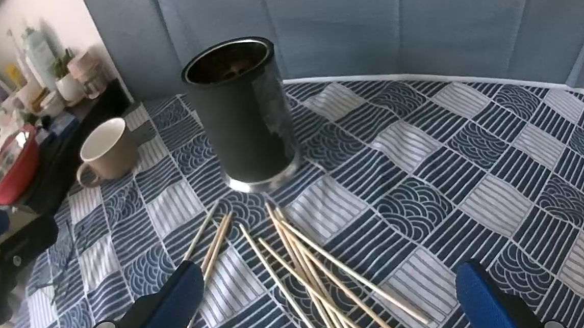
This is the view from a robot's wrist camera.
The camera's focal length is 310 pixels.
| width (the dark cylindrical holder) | 10.1 cm |
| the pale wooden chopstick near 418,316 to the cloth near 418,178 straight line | 17.8 cm |
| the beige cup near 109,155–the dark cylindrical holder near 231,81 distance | 28.6 cm |
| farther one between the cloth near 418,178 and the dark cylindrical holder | the cloth |
